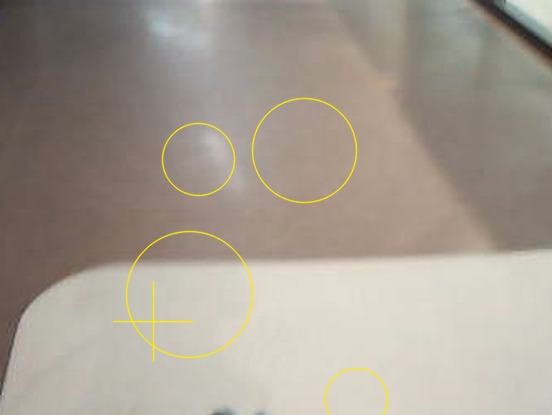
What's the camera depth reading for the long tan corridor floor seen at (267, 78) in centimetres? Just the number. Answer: 251.2
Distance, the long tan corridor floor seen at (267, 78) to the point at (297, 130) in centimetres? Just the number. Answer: 40.5
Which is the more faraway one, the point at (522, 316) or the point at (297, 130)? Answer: point at (297, 130)
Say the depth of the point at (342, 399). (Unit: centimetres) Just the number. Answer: 33.1
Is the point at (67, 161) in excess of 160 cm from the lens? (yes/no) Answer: Yes
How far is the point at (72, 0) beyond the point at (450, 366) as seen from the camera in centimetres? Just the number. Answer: 285.7
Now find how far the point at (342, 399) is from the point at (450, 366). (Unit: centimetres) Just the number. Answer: 5.5
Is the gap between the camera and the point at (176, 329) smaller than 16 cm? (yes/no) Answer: No
